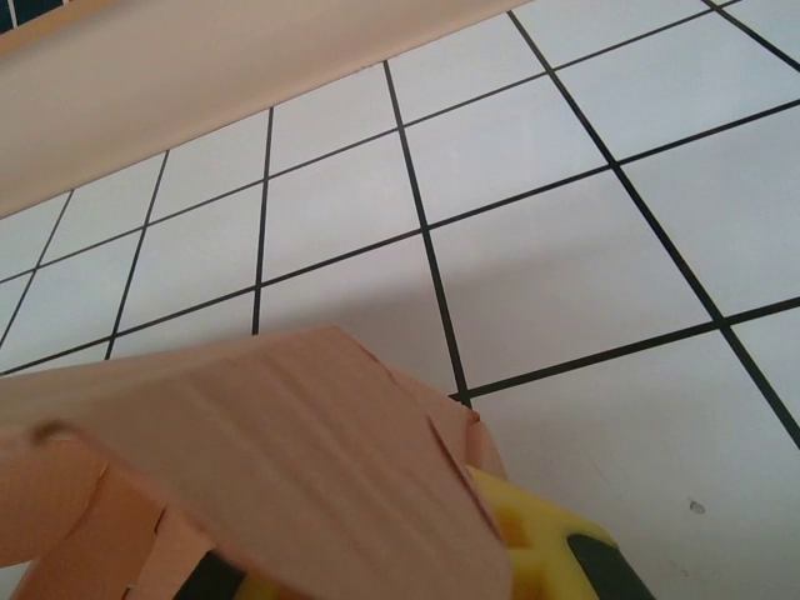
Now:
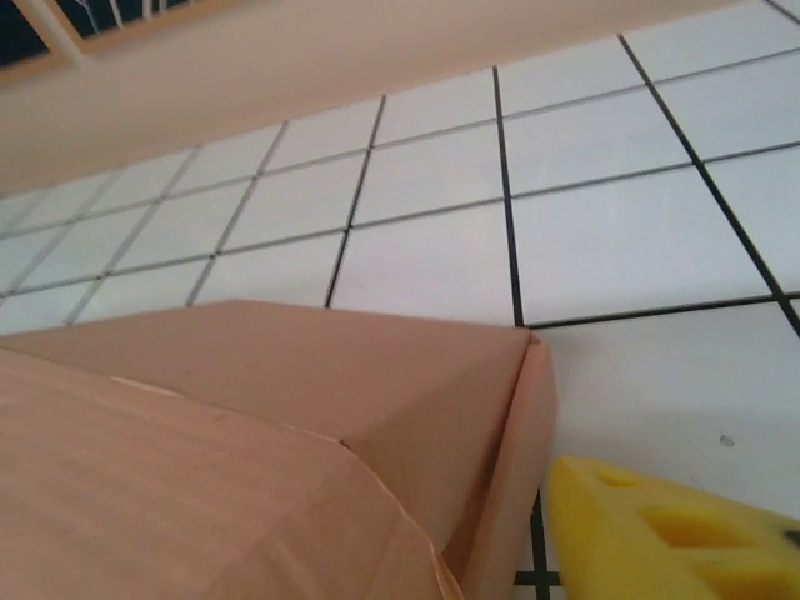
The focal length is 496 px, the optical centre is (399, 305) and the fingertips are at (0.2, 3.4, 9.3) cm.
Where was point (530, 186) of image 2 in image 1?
[444, 213]
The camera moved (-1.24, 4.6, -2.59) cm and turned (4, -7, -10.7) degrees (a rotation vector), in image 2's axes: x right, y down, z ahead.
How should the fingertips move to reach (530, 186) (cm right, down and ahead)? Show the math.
In image 1: (444, 213)
Lens distortion: small
Without the rotation = (444, 213) rotated by (-4, 7, 10.7) degrees = (518, 262)
Shift in y = 262 - 186 = 76 px
Pixels from centre = 262 - 305 = -43 px
Depth = (focal length × move down - pixels from centre × move ahead) / shift = (496 × 4.6 - (-43) × (-2.59)) / 76 = (2281.6 - 111.37) / 76 = 2170.23 / 76 = 28.6 cm
Right of the camera = (x - centre x) × depth / focal length = (530 - 399) × 28.6 / 496 = 7.6 cm
Down from the camera = (y - centre y) × depth / focal length = (186 - 305) × 28.6 / 496 = -6.9 cm
From the fingertips = (right, down, depth) - fingertips = (7.6, -6.9, 28.6) - (0.2, 3.4, 9.3) = (7.4, -10.3, 19.3) cm
Between the fingers? no
